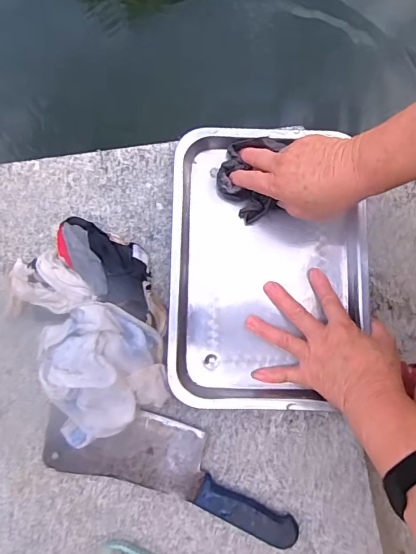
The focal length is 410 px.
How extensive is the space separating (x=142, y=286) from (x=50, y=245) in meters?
0.136

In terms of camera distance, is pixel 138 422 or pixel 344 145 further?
pixel 138 422

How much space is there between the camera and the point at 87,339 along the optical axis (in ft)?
1.309

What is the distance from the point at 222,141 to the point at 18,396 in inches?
14.72

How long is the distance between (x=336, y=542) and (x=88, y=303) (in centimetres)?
36.0

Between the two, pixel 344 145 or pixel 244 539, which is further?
pixel 244 539

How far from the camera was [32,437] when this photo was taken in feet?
1.519

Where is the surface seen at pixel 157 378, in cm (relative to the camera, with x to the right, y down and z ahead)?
(-5.1, 10.3, 42.3)

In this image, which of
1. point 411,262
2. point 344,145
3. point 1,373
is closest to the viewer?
point 344,145

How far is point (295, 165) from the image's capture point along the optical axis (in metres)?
0.399

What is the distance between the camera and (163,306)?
1.510 ft

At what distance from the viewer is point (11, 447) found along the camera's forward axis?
1.509ft

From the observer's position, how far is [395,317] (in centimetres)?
54.0

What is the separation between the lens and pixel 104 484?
1.483 ft

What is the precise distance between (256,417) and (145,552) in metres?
0.179

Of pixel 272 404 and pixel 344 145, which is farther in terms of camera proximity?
pixel 272 404

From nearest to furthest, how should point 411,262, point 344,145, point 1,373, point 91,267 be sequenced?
point 344,145 → point 91,267 → point 1,373 → point 411,262

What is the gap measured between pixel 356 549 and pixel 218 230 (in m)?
0.521

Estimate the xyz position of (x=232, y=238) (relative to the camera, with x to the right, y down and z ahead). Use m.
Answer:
(0.046, -0.074, 0.773)

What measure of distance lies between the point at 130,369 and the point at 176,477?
13.2 cm

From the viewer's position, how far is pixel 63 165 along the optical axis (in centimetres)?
49.6

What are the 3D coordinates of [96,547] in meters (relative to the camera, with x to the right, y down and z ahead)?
(-0.116, 0.283, 0.439)

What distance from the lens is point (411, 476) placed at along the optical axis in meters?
0.317
